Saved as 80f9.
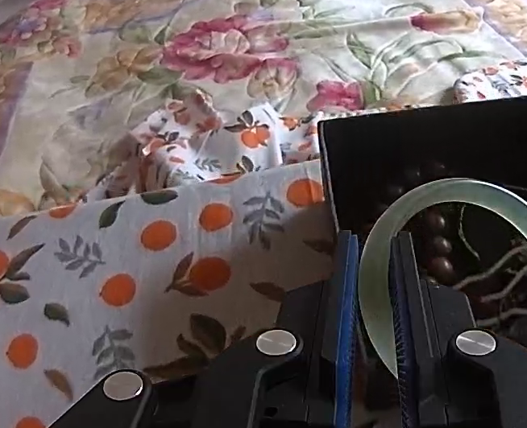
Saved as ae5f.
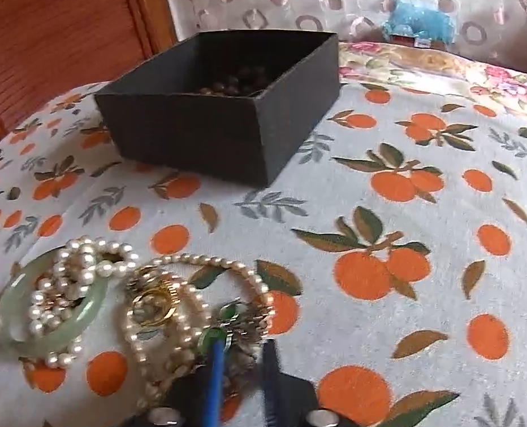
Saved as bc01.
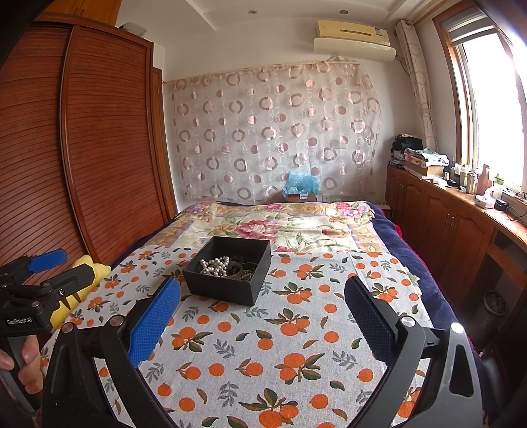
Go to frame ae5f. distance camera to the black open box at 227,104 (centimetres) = 16.5
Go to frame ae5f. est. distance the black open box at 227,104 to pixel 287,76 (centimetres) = 3.8
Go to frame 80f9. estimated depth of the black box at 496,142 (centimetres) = 24.1
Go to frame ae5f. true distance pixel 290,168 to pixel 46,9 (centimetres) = 104.6
